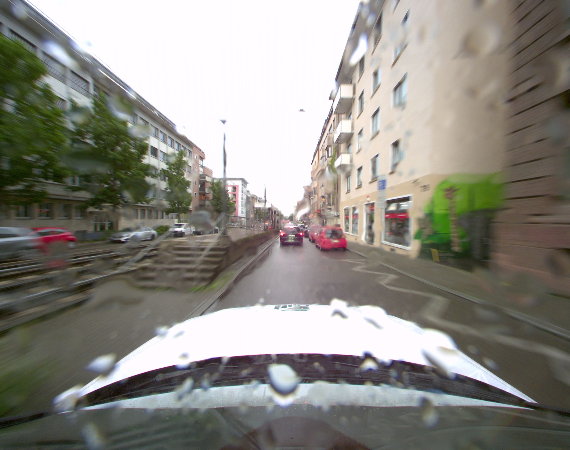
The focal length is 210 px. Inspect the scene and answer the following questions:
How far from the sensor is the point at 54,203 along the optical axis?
19205 mm

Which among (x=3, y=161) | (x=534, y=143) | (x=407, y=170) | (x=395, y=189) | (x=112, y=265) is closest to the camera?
(x=534, y=143)

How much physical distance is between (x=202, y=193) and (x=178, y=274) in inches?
1924

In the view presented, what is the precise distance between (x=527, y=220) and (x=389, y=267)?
3.85m

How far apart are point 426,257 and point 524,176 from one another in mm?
4428

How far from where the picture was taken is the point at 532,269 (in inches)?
190

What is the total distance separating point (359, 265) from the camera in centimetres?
825

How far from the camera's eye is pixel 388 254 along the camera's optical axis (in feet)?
34.4

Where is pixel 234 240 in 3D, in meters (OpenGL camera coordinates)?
(-1.99, -0.60, -7.82)

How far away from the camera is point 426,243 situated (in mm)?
8849

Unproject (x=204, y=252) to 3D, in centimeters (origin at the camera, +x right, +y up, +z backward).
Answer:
(-256, -85, -647)

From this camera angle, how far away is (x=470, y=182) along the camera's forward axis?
855 cm

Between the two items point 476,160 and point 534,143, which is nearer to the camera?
point 534,143

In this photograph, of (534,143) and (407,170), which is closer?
(534,143)

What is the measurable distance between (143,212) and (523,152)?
37246 mm

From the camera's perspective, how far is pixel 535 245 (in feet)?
15.6

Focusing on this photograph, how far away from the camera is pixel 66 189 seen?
17.6 metres

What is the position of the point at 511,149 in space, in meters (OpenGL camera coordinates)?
(5.63, 1.86, -5.39)

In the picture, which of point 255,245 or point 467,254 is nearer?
point 467,254

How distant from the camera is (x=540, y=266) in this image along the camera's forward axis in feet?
15.3

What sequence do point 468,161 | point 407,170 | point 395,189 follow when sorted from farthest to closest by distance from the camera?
point 395,189 → point 407,170 → point 468,161

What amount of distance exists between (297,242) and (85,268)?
1106 centimetres

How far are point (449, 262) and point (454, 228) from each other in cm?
138
